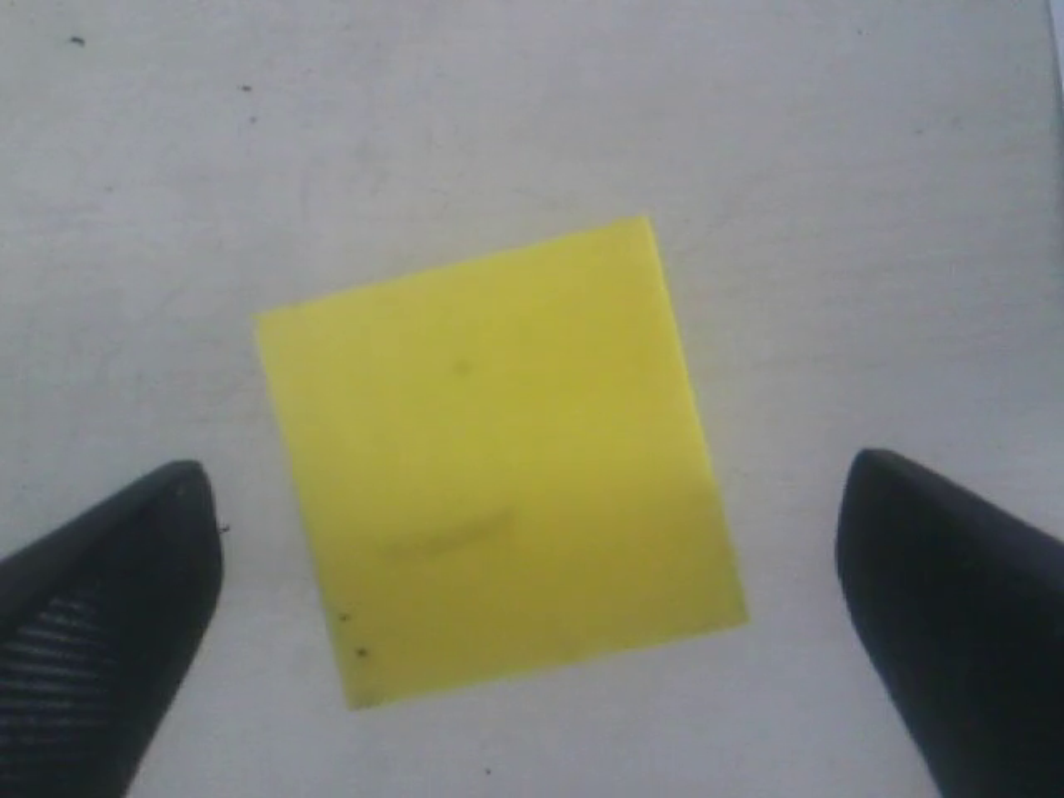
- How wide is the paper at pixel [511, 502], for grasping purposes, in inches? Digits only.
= 2.2
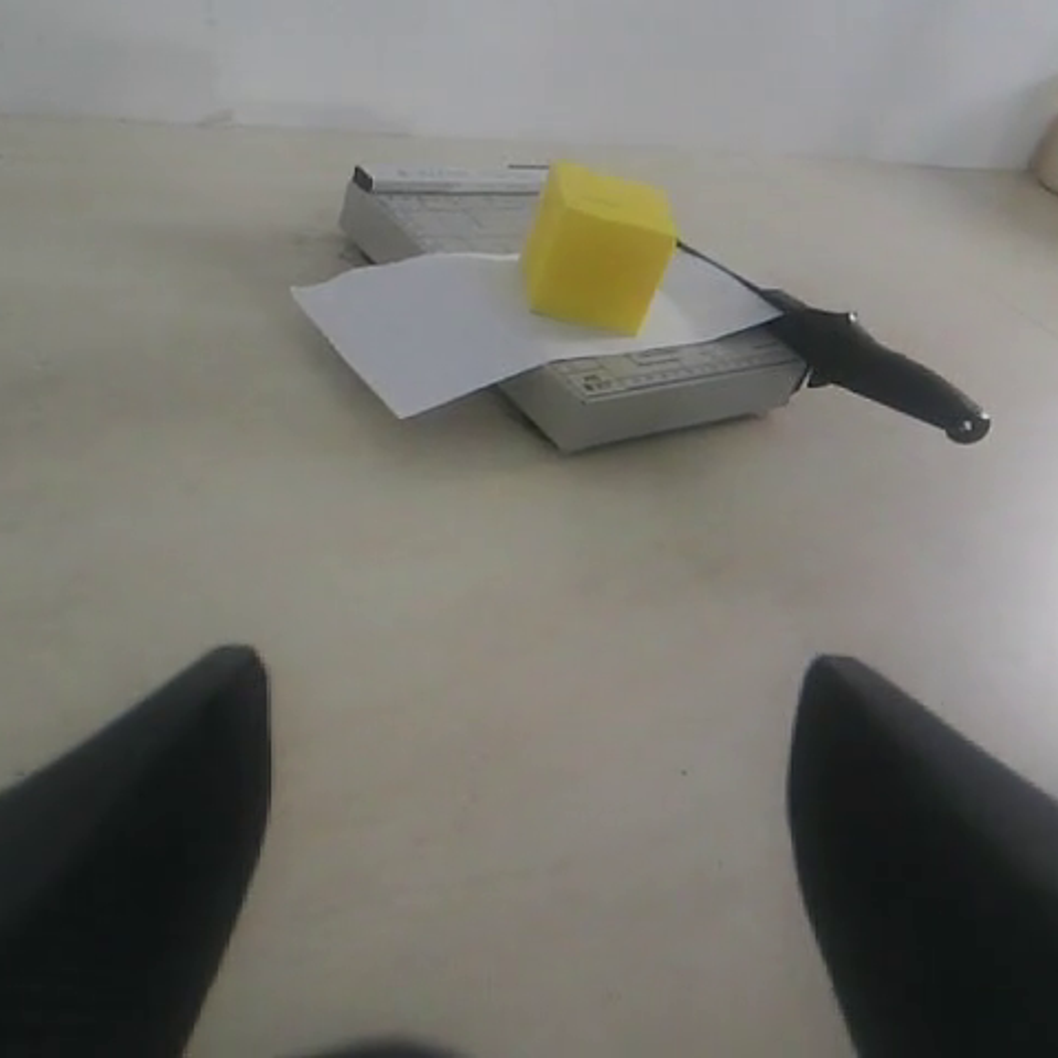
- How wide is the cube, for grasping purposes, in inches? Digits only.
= 2.8
